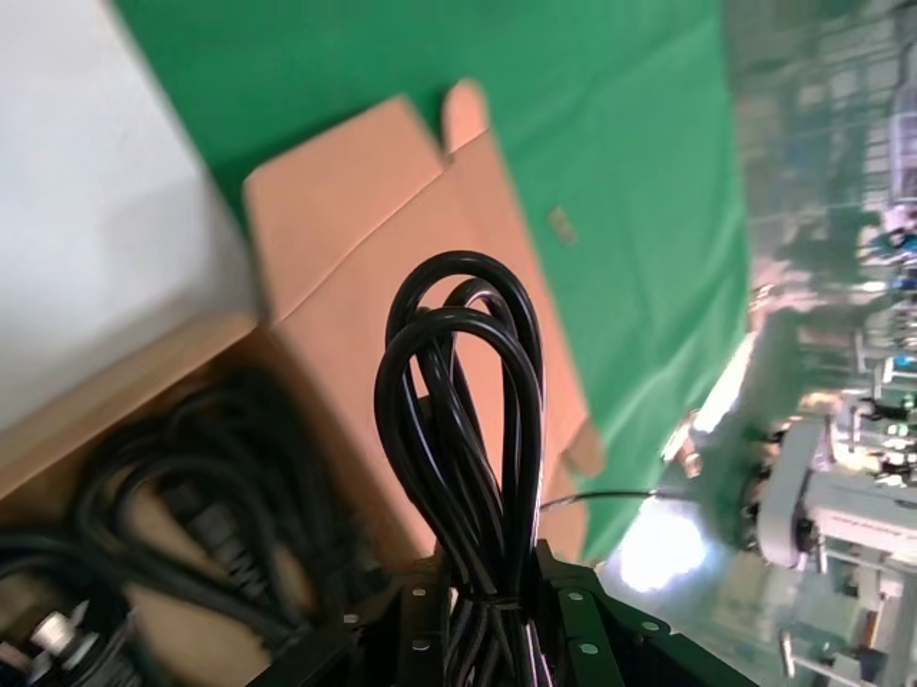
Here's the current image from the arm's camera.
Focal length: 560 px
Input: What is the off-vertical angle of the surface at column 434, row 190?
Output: 75 deg
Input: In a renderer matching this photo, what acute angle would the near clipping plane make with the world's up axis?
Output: 44 deg
